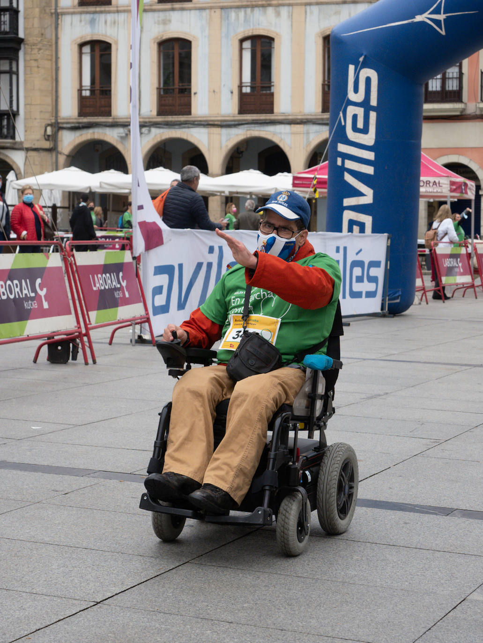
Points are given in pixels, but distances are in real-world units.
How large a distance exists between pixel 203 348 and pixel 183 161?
116 ft

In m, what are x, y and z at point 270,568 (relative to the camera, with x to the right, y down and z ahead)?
(0.11, 0.95, 3.67)

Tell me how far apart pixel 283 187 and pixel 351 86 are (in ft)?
34.7

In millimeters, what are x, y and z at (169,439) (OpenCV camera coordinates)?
(-293, 480, 3877)

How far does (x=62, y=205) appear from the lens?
36.9 m

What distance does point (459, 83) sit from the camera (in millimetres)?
33875

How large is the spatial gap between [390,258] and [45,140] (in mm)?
25439

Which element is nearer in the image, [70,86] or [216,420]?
[216,420]

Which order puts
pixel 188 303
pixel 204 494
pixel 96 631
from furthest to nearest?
pixel 188 303 → pixel 204 494 → pixel 96 631

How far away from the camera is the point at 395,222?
13.8 metres

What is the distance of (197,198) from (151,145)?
25.9 m

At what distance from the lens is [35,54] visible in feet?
119

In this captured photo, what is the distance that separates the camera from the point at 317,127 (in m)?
34.6

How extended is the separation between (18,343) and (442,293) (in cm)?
928

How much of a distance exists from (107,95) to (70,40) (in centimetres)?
245

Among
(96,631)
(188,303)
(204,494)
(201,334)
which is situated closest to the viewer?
(96,631)

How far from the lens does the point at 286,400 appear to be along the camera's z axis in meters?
3.94

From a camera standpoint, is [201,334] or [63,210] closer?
[201,334]

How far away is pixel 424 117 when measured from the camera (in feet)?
111

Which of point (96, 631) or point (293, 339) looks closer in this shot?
point (96, 631)

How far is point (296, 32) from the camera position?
34.3 meters

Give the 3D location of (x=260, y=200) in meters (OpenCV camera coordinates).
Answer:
(0.71, -4.60, 36.25)

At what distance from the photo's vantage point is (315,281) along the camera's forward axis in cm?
398
